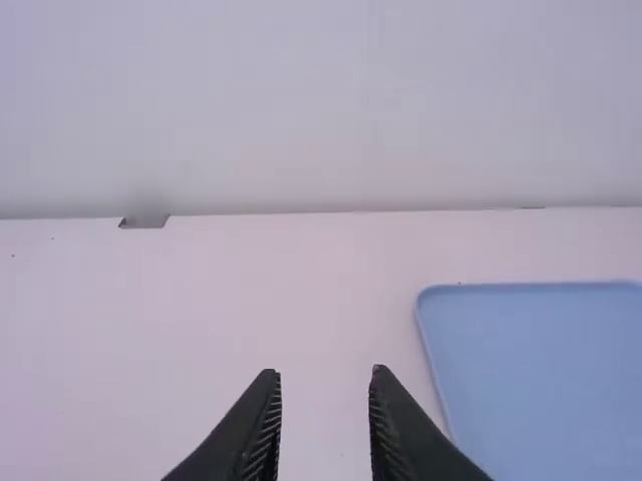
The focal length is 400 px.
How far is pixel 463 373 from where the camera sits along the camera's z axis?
1.143 feet

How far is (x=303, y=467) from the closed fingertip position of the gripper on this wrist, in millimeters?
232

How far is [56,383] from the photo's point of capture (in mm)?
345

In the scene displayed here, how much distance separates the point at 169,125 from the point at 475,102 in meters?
0.402

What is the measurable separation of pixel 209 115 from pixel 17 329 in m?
0.323

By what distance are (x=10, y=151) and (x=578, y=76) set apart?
2.479 ft

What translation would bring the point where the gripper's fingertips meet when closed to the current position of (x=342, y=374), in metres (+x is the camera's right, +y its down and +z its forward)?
(0.018, 0.081, 0.257)

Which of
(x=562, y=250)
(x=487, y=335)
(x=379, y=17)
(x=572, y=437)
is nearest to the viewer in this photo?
(x=572, y=437)

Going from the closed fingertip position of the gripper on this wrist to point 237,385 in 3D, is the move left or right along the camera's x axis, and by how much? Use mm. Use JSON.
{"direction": "left", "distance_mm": 75}

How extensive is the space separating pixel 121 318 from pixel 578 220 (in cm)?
60.5

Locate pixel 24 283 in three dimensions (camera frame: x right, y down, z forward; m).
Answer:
(-0.348, 0.044, 0.455)

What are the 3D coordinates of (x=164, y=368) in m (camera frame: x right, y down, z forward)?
(-0.145, 0.113, 0.358)

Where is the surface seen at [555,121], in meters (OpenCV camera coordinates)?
(0.311, -0.165, 0.520)

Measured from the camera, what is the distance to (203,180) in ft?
1.855

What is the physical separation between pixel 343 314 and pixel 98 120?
1.336 ft

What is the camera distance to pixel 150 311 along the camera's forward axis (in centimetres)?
41.7

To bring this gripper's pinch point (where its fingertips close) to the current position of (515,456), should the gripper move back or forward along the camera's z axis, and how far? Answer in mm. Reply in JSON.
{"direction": "forward", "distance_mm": 195}

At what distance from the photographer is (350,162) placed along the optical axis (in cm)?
55.2

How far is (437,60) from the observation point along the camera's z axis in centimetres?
47.4

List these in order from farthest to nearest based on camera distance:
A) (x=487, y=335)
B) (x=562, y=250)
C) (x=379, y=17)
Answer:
(x=562, y=250), (x=379, y=17), (x=487, y=335)

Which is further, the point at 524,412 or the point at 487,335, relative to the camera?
the point at 487,335

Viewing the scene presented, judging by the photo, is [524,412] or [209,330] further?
[209,330]

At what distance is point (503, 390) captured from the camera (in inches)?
13.16

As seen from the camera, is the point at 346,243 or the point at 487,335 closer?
the point at 487,335

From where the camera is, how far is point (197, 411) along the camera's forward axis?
0.323 m

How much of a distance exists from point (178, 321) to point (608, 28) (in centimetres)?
58.9

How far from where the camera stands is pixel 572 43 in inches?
18.29
